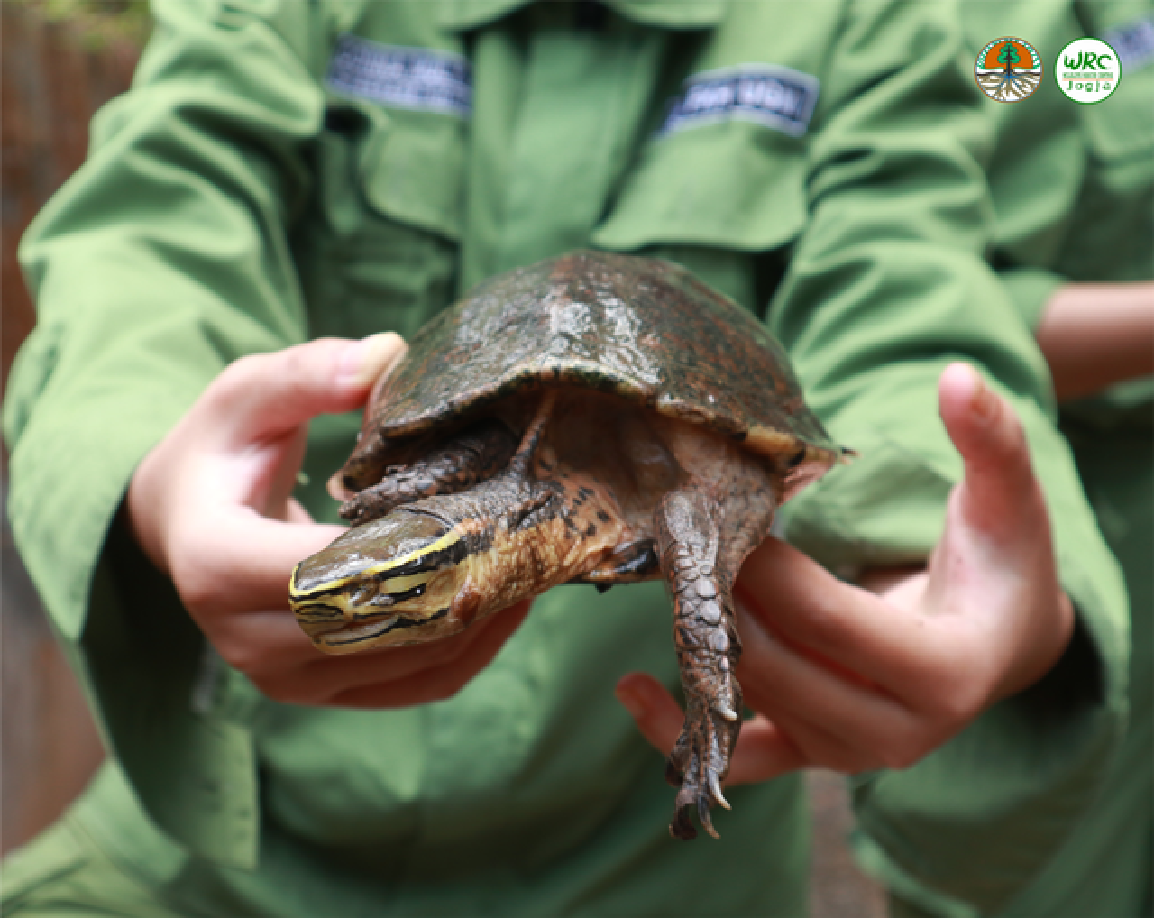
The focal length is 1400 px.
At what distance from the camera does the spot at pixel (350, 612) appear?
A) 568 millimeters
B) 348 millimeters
B) 348 millimeters
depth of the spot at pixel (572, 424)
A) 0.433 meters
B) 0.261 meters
A) 0.433 meters
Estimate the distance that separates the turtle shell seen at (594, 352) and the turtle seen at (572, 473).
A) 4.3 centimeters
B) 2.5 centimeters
A) 4.3 centimeters
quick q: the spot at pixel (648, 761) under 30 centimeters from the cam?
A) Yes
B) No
B) No
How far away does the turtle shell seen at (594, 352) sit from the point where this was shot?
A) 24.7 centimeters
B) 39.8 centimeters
B) 39.8 centimeters
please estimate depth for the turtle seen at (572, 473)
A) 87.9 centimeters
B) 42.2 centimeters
B) 42.2 centimeters
